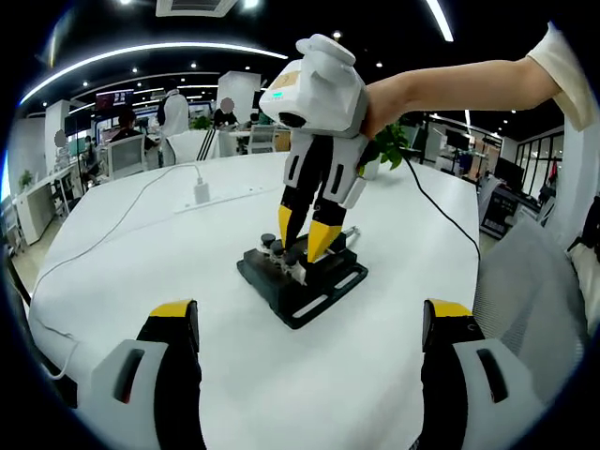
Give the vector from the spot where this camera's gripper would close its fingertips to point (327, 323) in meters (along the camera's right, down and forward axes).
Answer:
(0.019, 0.062, 0.086)

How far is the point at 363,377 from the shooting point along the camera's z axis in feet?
0.459

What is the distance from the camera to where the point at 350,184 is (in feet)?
0.541

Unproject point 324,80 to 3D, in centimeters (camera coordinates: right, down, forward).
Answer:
(1.2, -9.6, 11.5)

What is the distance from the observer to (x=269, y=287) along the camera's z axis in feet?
0.660

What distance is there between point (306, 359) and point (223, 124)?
3994 mm

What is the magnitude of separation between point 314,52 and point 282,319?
250mm

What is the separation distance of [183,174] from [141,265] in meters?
0.582

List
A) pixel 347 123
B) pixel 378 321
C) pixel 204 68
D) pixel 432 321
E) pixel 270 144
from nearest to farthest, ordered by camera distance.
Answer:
pixel 432 321, pixel 347 123, pixel 378 321, pixel 270 144, pixel 204 68

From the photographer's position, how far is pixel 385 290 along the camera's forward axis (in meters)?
0.253

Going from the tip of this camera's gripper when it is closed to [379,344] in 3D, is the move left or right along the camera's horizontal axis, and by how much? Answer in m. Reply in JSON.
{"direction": "right", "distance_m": 0.075}

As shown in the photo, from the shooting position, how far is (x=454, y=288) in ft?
0.816

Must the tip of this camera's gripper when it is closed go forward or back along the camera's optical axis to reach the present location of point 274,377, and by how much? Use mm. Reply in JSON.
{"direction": "forward", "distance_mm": 22}

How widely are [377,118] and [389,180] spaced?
75.7 centimetres

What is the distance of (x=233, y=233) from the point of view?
0.351 m

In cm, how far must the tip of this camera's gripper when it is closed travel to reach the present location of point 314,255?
7.9

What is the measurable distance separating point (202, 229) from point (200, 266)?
11.4 cm

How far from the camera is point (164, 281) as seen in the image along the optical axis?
21.8 cm

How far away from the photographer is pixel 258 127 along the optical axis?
279.9 cm

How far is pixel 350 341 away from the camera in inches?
7.08

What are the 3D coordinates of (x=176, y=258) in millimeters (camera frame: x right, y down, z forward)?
(-212, 66, 267)

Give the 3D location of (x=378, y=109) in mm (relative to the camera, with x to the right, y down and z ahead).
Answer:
(64, -99, 153)

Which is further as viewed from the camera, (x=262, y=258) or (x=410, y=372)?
(x=262, y=258)

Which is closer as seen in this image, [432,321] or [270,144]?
[432,321]

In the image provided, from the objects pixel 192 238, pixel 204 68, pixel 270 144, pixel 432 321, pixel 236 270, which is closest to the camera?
pixel 432 321

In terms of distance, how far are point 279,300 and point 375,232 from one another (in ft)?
0.894
